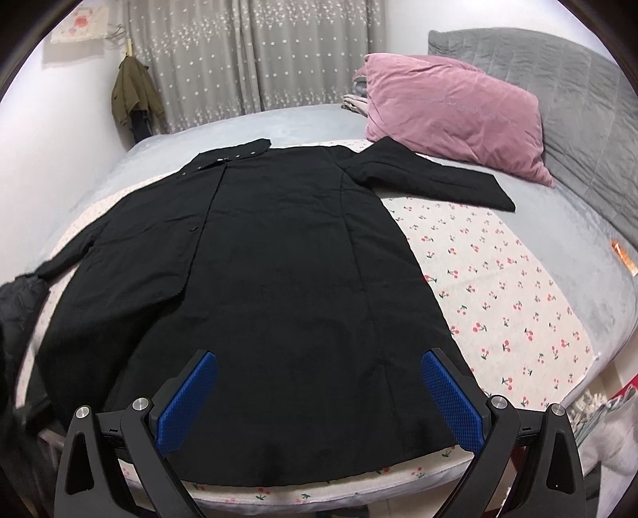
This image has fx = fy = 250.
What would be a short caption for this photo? Black garment spread on a bed
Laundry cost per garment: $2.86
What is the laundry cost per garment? The laundry cost is $2.86 per garment.
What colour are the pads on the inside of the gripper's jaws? Blue
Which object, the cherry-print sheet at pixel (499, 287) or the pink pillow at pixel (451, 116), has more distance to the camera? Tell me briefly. The pink pillow.
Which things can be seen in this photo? There is a bed with a headboard, a pillow, a patterned sheet, a spread-out black garment, curtains, hanging clothes and a gripper.
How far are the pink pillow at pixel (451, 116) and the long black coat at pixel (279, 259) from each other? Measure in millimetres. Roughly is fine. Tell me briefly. Roughly 712 mm.
